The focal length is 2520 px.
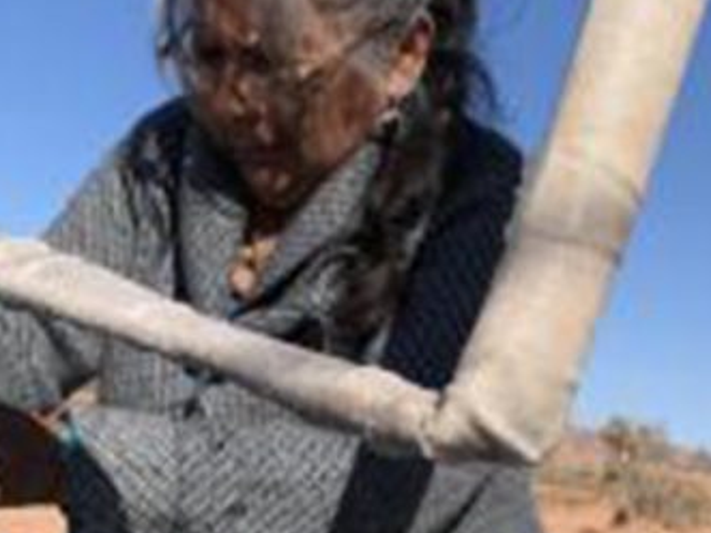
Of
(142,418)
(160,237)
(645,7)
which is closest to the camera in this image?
(645,7)

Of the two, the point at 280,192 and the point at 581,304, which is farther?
the point at 280,192

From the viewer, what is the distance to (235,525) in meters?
1.79

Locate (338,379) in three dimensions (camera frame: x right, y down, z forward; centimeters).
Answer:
(-1, 7, 153)

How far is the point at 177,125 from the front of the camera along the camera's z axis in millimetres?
2206

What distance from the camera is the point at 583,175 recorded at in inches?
58.2

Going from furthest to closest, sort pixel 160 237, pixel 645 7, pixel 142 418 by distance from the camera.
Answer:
pixel 160 237 → pixel 142 418 → pixel 645 7

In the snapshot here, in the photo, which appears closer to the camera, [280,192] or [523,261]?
[523,261]

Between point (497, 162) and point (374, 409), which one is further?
point (497, 162)

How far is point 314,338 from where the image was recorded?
1.97m

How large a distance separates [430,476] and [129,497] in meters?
0.23

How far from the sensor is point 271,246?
206cm

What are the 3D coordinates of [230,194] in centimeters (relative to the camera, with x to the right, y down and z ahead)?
(-10, -6, 209)

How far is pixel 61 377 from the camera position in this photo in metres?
2.18

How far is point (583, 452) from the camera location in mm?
48597

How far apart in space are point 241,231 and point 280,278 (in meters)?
0.09

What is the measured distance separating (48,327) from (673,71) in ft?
2.68

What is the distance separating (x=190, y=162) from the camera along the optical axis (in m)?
2.12

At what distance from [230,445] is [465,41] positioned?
0.48 metres

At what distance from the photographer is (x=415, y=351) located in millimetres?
1897

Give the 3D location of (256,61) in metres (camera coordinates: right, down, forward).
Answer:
(-0.08, -0.16, 1.95)

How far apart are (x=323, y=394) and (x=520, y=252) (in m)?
0.15

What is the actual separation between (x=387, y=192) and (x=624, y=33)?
53 centimetres
